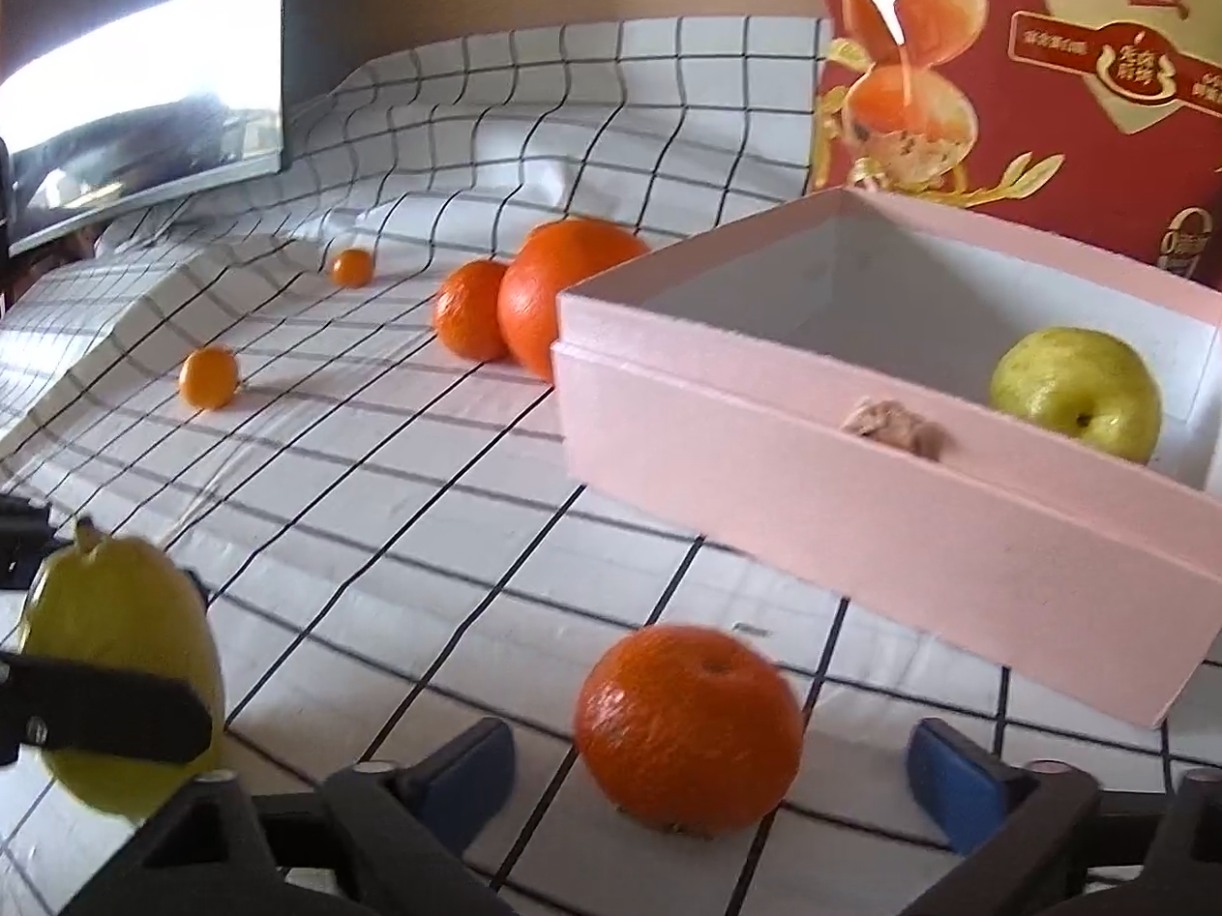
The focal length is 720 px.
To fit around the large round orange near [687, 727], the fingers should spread 44 mm.
